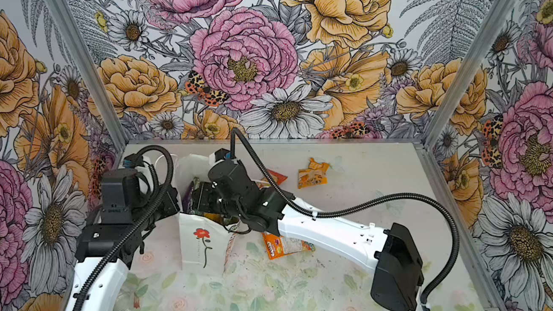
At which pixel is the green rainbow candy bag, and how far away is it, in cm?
(204, 203), 69.5 cm
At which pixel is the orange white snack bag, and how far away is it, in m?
(276, 245), 0.917 m
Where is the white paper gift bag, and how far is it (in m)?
(202, 244), 0.789 m
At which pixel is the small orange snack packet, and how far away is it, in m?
(316, 175), 1.094 m
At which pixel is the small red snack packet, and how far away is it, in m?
(277, 179), 1.082 m
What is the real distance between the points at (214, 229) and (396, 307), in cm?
39.0
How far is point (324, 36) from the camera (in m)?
0.960
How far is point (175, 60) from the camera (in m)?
1.007
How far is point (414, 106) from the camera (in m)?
1.158
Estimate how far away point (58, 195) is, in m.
0.878
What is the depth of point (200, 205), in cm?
68.7
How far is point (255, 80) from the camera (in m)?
1.062
